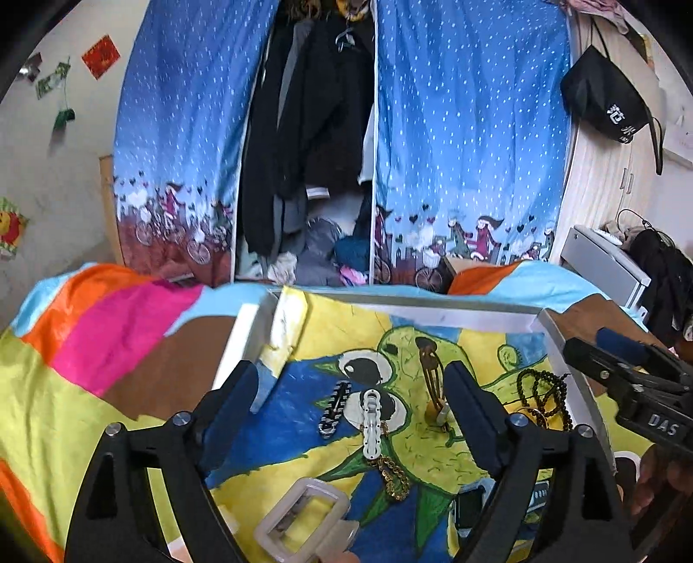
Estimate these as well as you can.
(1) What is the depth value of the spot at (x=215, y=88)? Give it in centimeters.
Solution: About 53.8 centimeters.
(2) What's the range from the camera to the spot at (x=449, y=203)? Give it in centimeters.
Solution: About 73.6 centimeters.
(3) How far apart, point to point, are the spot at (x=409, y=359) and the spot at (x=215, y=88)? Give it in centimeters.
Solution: About 85.2 centimeters.
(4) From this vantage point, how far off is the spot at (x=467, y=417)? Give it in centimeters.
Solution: About 8.2 centimeters.
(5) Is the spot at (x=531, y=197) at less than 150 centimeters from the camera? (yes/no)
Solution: Yes.
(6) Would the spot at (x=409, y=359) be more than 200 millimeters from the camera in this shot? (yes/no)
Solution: Yes.
